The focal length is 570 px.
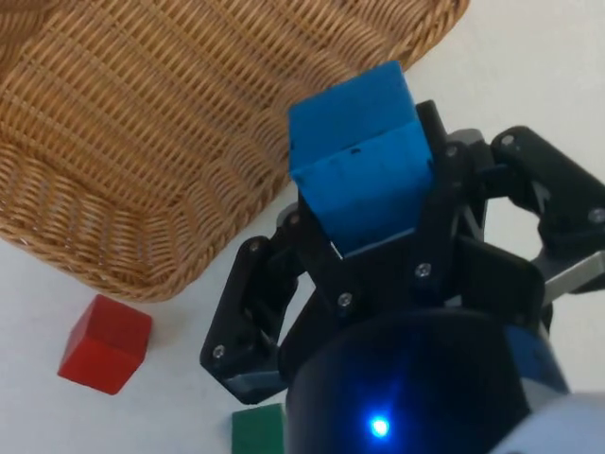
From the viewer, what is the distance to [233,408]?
0.556 metres

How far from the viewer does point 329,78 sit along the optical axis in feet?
1.113

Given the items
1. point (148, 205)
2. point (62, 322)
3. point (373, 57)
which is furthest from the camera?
point (62, 322)

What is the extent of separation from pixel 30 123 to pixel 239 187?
0.140m

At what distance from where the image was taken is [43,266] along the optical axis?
443mm

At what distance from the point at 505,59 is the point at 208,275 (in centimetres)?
26.9

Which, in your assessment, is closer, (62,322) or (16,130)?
(16,130)

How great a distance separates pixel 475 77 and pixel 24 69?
0.284 m

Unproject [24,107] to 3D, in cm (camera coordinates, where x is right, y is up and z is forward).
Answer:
(-17.4, 8.1, 36.1)

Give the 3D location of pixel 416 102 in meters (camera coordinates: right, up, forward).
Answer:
(0.075, 0.090, 0.388)

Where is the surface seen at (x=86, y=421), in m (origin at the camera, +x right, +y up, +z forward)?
(-0.206, -0.174, 0.547)

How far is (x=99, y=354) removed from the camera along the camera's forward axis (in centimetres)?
43.6

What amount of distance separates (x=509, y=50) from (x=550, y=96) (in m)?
0.048

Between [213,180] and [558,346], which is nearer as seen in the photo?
[213,180]

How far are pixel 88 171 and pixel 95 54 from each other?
0.265 feet

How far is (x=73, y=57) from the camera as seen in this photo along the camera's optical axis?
1.138 ft

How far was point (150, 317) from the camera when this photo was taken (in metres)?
0.481

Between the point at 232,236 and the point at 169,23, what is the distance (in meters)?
0.131

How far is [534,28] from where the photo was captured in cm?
36.8

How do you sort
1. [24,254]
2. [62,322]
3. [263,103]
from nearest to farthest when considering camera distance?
[263,103] < [24,254] < [62,322]

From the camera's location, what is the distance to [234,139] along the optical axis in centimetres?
38.0

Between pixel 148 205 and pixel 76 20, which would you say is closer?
pixel 76 20

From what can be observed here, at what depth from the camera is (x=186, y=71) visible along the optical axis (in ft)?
1.164
